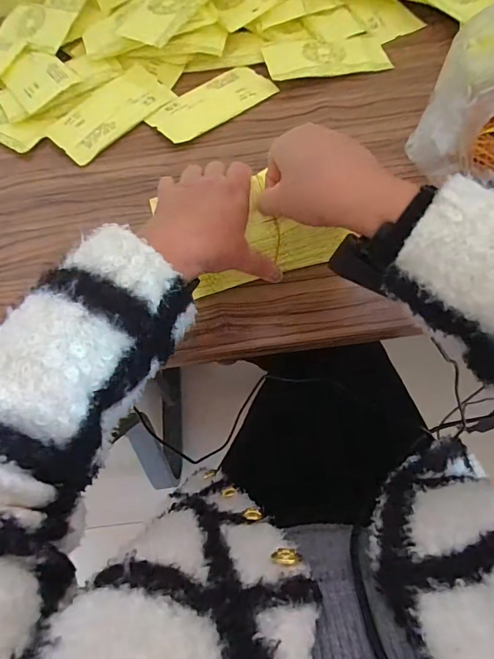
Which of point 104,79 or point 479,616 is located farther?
point 104,79

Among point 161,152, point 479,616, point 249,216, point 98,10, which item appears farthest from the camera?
point 98,10

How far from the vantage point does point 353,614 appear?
0.237m

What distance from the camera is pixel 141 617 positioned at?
0.633ft

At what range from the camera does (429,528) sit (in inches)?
10.38

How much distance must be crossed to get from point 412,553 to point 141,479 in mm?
721

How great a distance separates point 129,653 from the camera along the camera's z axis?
173 millimetres

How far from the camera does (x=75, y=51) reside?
0.647m

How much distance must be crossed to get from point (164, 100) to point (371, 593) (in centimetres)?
60.9

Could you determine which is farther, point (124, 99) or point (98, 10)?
point (98, 10)

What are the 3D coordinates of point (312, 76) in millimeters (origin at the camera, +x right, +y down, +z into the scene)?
(90, -351, 570)

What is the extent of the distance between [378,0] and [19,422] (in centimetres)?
73.9

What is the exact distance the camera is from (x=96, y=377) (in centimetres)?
26.0

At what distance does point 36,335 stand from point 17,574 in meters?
0.130

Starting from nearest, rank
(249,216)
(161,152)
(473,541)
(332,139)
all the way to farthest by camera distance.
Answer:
(473,541) < (332,139) < (249,216) < (161,152)

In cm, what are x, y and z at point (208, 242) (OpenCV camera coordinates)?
(-3.0, -6.7, 31.7)

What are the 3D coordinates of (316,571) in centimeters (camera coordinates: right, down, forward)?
(5.0, 17.3, 29.4)

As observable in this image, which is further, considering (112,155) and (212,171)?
(112,155)

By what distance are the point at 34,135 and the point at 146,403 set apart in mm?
700

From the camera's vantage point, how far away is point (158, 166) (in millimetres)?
537

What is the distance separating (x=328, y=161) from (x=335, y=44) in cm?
40.4

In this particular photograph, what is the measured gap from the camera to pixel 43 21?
0.629m

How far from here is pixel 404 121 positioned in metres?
0.537
